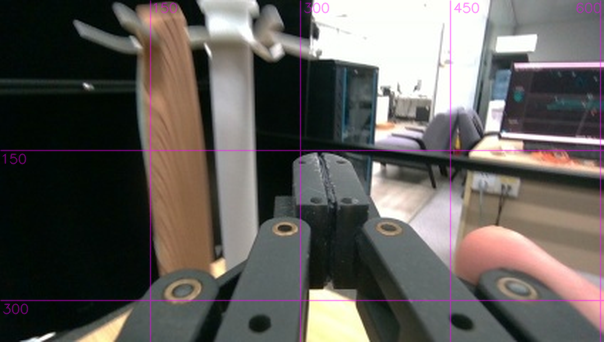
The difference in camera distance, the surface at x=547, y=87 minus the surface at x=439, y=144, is -1.54 metres.
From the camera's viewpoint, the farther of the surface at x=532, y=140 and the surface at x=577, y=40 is the surface at x=577, y=40.
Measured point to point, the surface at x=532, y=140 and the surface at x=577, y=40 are 3.21 metres apart.
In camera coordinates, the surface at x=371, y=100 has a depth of 1.95 metres.
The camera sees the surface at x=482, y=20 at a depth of 3.84 metres.
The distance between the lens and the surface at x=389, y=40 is 4.57 metres.
